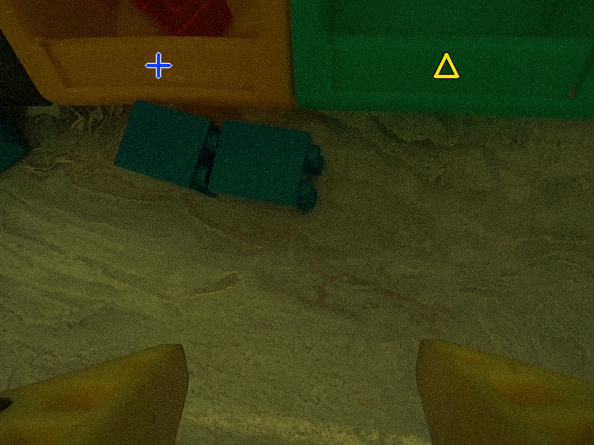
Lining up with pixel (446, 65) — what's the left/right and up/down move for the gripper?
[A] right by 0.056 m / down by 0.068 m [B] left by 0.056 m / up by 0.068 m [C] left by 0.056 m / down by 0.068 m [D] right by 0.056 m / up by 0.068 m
D
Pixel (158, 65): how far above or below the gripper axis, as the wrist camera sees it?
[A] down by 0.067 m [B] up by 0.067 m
B
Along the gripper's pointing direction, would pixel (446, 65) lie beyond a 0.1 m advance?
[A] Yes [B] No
B
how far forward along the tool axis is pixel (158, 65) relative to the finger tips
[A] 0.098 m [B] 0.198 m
A
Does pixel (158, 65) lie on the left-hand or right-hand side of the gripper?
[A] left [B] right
A
